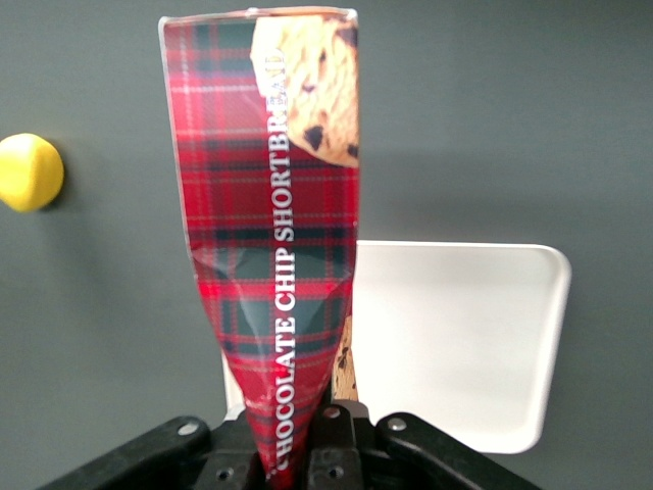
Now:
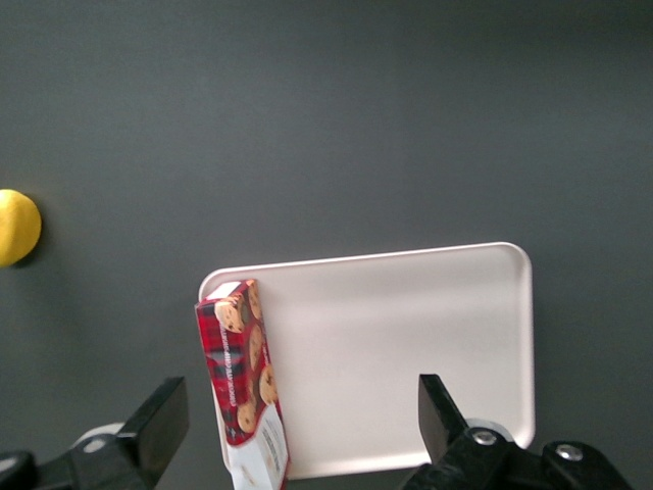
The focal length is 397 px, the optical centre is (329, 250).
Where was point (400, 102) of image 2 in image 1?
[450, 72]
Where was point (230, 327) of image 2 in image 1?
hidden
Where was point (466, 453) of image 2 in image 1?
on the gripper
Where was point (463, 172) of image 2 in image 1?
[511, 160]
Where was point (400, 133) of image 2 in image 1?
[444, 108]
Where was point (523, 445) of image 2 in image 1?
[524, 445]
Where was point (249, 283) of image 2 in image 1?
hidden
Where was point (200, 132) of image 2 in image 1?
hidden
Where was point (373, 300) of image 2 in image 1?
[390, 286]
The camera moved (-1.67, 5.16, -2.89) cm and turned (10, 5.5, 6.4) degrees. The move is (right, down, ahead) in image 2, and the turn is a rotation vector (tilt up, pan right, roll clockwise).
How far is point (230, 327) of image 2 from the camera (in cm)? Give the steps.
In image 1: hidden, so can't triangulate
Depth by eye ≈ 37.7 cm
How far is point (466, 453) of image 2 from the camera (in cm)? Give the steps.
In image 1: it moves with the camera, so can't triangulate
Depth by eye ≈ 9.7 cm
